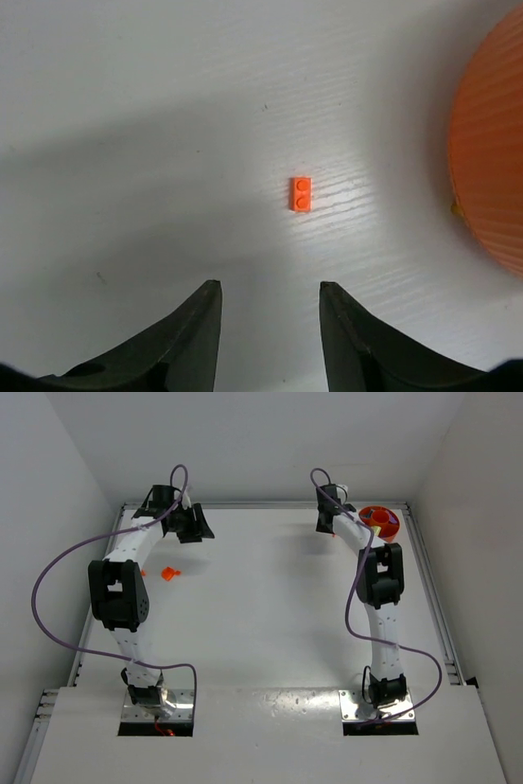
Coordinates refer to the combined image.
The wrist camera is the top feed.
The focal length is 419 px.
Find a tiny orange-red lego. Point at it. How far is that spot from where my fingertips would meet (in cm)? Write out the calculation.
Where the fingertips would meet: at (269, 287), depth ≈ 14.9 cm
Tiny orange-red lego: at (300, 193), depth ≈ 19.9 cm
Forward = object depth − fingertip depth = 19.9 − 14.9 = 5.0 cm
Right of the fingertips ≈ 1.4 cm
Down from the fingertips ≈ -3.8 cm
Total distance = √(forward² + right² + down²) = √(5.0² + 1.4² + (-3.8)²) = 6.4 cm
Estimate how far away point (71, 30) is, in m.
0.189
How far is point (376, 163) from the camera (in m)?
0.206
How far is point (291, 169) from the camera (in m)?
0.203
